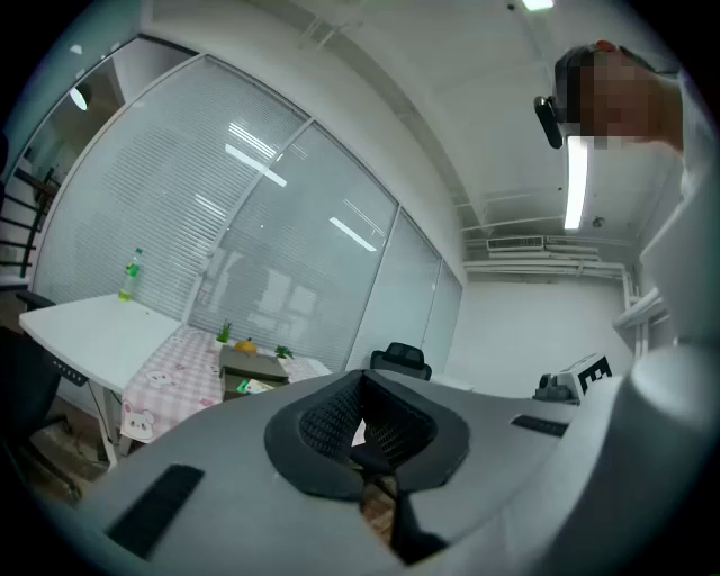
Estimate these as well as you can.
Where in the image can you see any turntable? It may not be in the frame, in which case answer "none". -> none
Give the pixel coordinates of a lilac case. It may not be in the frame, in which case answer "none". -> none
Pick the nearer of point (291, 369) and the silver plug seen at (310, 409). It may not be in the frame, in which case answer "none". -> none
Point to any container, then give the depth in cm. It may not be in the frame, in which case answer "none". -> (255, 370), 49 centimetres
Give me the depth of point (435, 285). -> The depth is 223 centimetres.
